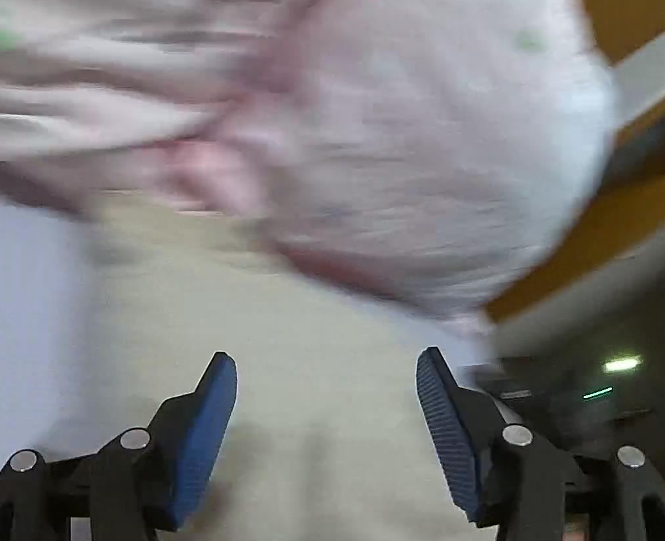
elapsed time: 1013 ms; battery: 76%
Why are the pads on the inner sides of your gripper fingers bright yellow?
They aren't yellow; the pads on the inner sides of my gripper fingers are blue.
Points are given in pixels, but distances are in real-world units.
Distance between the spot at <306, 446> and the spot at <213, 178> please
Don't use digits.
Seventeen centimetres
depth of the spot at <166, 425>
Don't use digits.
Eight centimetres
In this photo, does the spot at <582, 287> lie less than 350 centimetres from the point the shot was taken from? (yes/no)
Yes
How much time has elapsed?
The elapsed time is 1013 ms.
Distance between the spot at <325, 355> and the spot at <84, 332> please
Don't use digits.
Seventeen centimetres
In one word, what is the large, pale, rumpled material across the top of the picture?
Fabric
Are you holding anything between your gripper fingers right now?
No, my gripper is open and there is nothing between its fingers.
